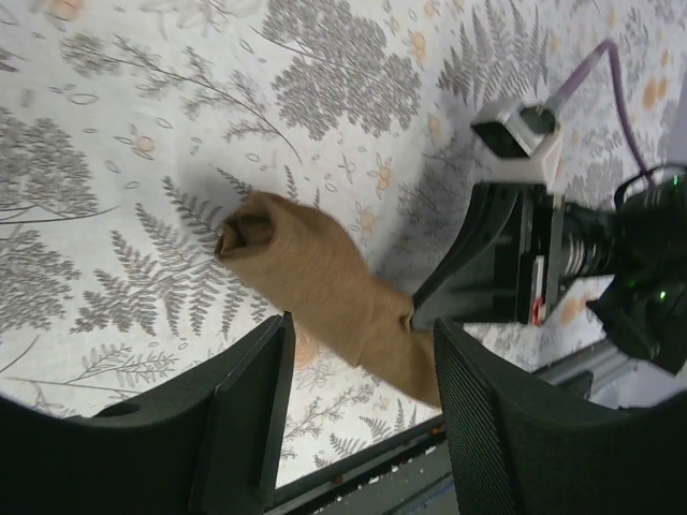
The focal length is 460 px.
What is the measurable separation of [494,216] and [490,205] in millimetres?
11

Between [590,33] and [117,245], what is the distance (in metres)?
0.49

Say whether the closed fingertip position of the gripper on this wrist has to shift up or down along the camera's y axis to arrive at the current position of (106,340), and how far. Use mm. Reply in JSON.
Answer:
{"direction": "down", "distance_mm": 23}

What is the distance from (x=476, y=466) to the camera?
0.287ft

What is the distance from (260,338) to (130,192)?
0.15 m

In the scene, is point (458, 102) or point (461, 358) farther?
point (458, 102)

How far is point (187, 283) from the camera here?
26.4cm

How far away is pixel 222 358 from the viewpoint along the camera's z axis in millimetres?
105

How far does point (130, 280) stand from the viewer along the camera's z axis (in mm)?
245

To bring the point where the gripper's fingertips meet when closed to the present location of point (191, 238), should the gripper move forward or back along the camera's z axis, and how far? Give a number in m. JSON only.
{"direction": "forward", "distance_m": 0.111}

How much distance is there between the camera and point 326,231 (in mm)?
265

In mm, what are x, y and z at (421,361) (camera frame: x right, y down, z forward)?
(57, 75, 332)

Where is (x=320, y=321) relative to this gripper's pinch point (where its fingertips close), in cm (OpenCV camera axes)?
(-1.9, 1.9, 13.6)

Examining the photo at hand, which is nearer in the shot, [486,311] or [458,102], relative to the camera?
[486,311]

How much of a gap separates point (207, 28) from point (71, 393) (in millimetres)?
199

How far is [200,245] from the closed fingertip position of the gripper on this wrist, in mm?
145

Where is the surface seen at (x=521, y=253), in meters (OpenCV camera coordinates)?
(0.123, -0.003, 0.314)

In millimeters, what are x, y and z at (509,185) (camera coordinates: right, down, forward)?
(114, -50, 313)

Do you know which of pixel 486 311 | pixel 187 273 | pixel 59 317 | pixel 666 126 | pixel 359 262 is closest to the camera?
pixel 59 317

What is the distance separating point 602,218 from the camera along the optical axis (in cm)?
33.6

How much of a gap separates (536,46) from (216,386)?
1.436 feet

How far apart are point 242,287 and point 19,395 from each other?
0.394 feet

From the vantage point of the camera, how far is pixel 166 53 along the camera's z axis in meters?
0.23

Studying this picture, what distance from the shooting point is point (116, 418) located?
0.215 feet

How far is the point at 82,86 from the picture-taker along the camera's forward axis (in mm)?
214

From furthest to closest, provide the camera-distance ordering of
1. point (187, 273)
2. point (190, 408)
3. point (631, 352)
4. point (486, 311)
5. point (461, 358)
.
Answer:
point (631, 352) > point (486, 311) > point (187, 273) > point (461, 358) > point (190, 408)

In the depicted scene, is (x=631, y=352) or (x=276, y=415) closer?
(x=276, y=415)
